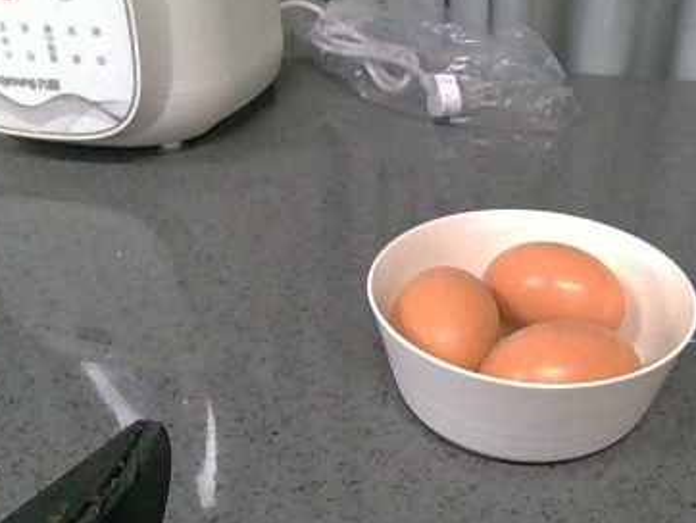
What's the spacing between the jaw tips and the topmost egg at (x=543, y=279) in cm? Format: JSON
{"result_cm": 19.9}
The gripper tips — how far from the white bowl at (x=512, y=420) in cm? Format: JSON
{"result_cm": 14.4}
